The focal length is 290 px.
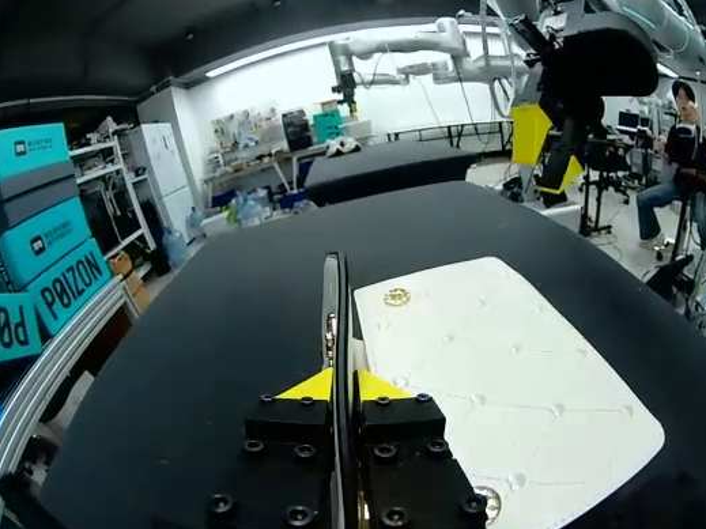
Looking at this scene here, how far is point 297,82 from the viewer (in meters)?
4.243

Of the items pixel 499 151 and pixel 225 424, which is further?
pixel 499 151

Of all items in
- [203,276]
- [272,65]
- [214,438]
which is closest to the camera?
[214,438]

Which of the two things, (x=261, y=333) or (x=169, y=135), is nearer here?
(x=261, y=333)

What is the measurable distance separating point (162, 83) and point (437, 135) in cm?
495.9

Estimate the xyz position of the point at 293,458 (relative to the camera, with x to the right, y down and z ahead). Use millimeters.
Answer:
(-16, 53, 64)

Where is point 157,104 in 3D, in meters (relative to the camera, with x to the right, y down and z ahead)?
(-3.423, -2.863, 3.615)

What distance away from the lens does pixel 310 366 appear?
0.768 ft

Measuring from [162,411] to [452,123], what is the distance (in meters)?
5.054

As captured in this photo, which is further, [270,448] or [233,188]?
[233,188]

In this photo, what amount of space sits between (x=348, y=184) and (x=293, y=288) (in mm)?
757

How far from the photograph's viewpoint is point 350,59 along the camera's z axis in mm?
1089

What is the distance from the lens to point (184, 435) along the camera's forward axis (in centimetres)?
17.6

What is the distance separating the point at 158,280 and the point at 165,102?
127.14 inches

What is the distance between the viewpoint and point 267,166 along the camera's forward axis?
4376 millimetres

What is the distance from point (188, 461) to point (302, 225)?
19.85 inches

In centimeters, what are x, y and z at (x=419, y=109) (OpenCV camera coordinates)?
(109.6, -252.2, 412.0)

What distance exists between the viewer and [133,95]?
130.23 inches

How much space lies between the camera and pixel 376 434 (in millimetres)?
73

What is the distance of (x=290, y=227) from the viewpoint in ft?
1.979

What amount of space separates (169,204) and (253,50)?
293.1 cm

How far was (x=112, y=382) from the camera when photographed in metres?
0.240

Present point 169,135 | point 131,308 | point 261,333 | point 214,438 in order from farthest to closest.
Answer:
point 169,135
point 131,308
point 261,333
point 214,438
